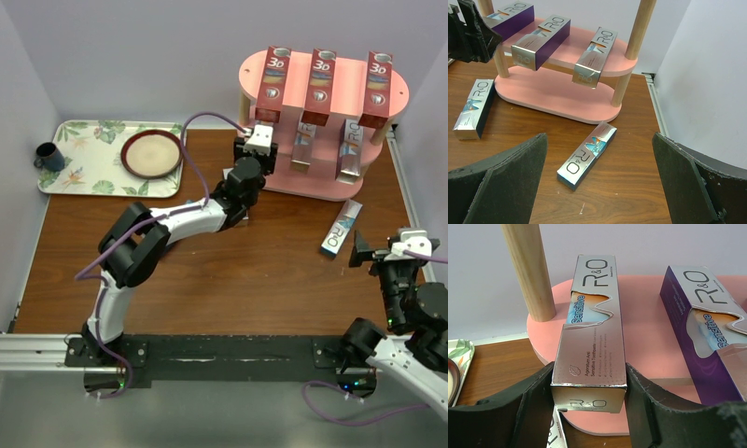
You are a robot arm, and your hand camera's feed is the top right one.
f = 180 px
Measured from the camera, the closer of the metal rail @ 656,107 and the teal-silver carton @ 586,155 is the teal-silver carton.
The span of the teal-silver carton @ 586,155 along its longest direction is 18.6 cm.
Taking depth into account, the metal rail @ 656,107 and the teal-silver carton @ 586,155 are 35.0 cm apart.
